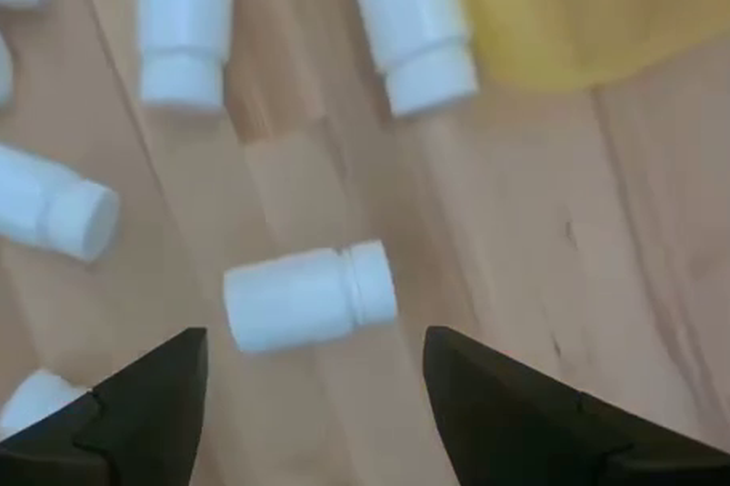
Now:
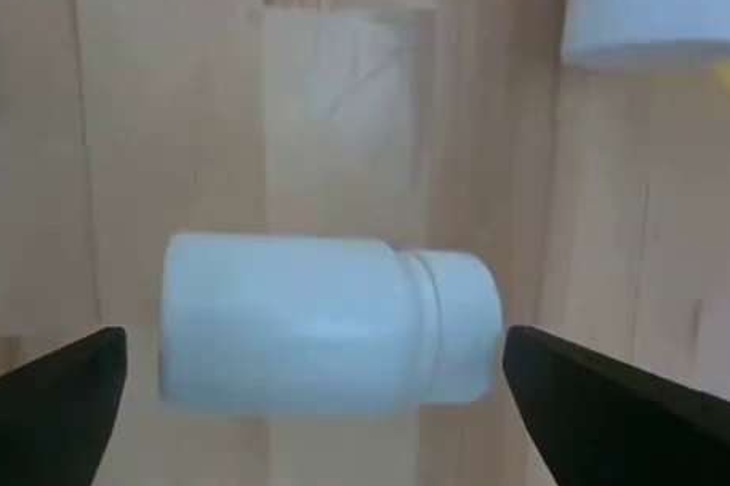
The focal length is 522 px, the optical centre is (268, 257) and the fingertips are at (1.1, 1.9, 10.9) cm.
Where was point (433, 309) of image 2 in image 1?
[353, 280]
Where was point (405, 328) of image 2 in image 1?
[341, 292]
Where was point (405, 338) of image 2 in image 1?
[343, 297]
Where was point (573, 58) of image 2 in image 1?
[399, 116]
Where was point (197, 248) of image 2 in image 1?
[238, 279]
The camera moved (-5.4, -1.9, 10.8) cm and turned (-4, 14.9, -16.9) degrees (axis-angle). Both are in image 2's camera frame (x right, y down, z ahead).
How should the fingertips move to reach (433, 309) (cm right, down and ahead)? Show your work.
Match in image 1: (353, 280)
Lens distortion: small
Without the rotation = (353, 280) rotated by (4, -14.9, 16.9) degrees = (213, 247)
Parallax in x = 213 - 433 = -220 px
Pixels from centre = 213 - 268 = -55 px
Depth = (focal length * move right - pixels from centre * move ahead) / parallax = (522 * (-5.4) - (-55) * 10.8) / (-220) = (-2818.8 - (-594)) / (-220) = -2224.8 / (-220) = 10.1 cm
Right of the camera = (x - centre x) * depth / focal length = (433 - 268) * 10.1 / 522 = 3.2 cm
Down from the camera = (y - centre y) * depth / focal length = (309 - 257) * 10.1 / 522 = 1.0 cm
From the fingertips = (right, down, depth) - fingertips = (3.2, 1.0, 10.1) - (1.1, 1.9, 10.9) = (2.1, -0.9, -0.8) cm
Between the fingers? maybe
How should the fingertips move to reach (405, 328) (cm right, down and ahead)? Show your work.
Match in image 1: (341, 292)
Lens distortion: small
Without the rotation = (341, 292) rotated by (4, -14.9, 16.9) degrees = (198, 255)
Parallax in x = 198 - 405 = -207 px
Pixels from centre = 198 - 268 = -70 px
Depth = (focal length * move right - pixels from centre * move ahead) / parallax = (522 * (-5.4) - (-70) * 10.8) / (-207) = (-2818.8 - (-756)) / (-207) = -2062.8 / (-207) = 10.0 cm
Right of the camera = (x - centre x) * depth / focal length = (405 - 268) * 10.0 / 522 = 2.6 cm
Down from the camera = (y - centre y) * depth / focal length = (328 - 257) * 10.0 / 522 = 1.4 cm
From the fingertips = (right, down, depth) - fingertips = (2.6, 1.4, 10.0) - (1.1, 1.9, 10.9) = (1.5, -0.5, -0.9) cm
Between the fingers? yes
